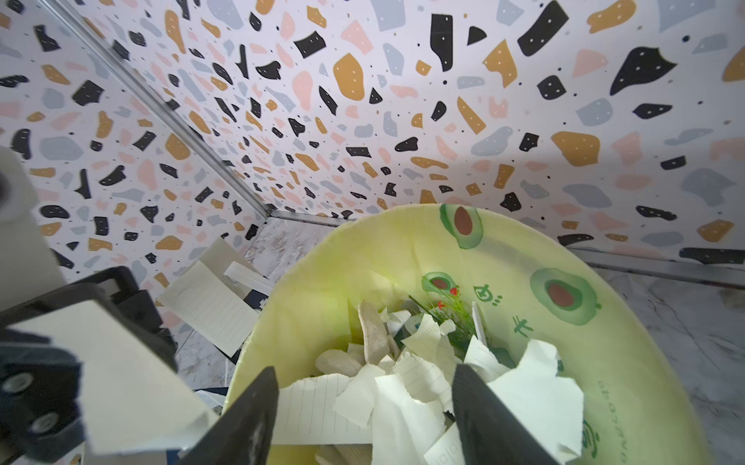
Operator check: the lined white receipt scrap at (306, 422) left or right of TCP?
left
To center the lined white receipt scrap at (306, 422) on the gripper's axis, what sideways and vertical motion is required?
left: 0.051 metres, then down: 0.138 metres
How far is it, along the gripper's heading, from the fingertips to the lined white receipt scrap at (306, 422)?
0.063 metres
